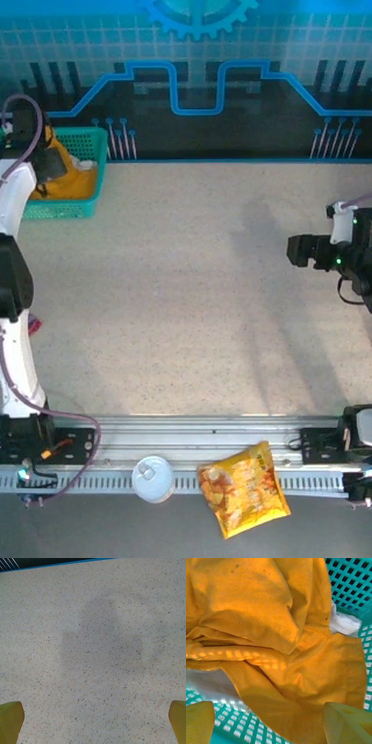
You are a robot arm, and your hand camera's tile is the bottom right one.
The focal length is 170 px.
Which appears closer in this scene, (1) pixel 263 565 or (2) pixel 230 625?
(1) pixel 263 565

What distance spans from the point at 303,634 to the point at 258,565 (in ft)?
0.335

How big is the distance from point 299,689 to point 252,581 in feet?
0.472

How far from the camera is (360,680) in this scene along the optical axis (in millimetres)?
218

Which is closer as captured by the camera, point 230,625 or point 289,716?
point 230,625

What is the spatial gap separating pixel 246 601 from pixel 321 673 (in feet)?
0.462

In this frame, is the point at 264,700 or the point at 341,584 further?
the point at 341,584

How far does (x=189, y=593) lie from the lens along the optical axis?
181mm

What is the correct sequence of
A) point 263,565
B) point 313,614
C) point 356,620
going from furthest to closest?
1. point 356,620
2. point 313,614
3. point 263,565

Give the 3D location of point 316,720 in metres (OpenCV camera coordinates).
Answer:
(0.042, 0.079, 0.198)

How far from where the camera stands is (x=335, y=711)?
80 millimetres

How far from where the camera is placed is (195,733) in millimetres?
70

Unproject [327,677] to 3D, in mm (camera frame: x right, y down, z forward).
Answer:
(64, 35, 235)

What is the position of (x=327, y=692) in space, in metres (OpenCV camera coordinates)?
(0.062, 0.053, 0.227)

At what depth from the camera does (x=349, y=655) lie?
242mm

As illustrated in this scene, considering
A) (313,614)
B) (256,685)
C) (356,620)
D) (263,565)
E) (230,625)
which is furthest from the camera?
(356,620)

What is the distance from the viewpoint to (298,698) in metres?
0.221

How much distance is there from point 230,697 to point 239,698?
0.010m

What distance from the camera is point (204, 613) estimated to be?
0.185 m

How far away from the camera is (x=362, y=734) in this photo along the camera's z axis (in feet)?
0.207

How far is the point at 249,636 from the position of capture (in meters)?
0.175

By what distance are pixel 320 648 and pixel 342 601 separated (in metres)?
0.092
